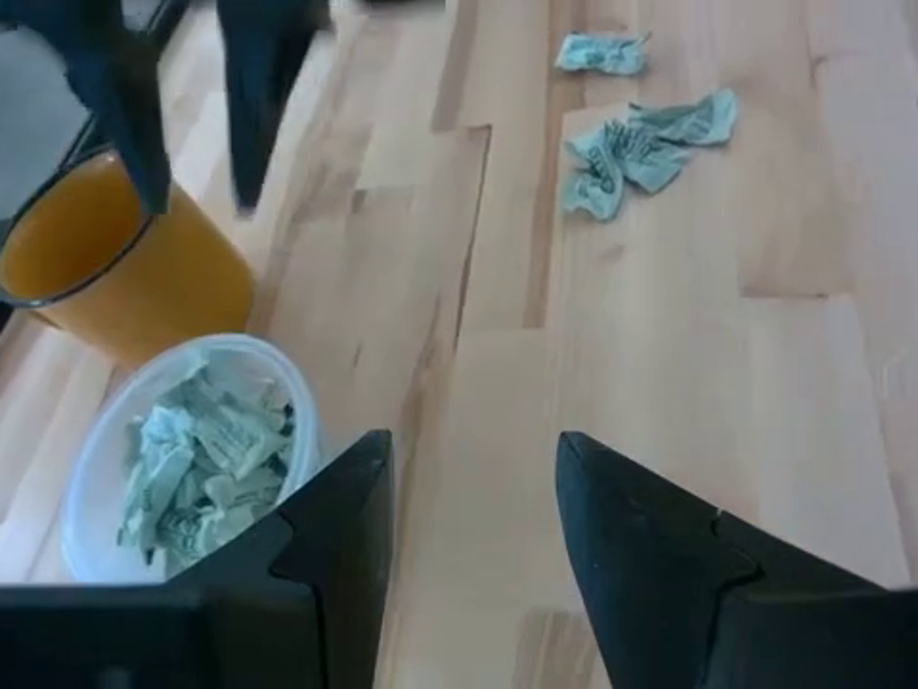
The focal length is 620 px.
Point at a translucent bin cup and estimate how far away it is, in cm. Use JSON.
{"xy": [243, 356], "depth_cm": 24.4}
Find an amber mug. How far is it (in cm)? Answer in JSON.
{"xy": [132, 278], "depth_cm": 30.1}
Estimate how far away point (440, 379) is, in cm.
30.8
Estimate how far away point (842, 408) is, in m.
0.239
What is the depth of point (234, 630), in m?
0.038
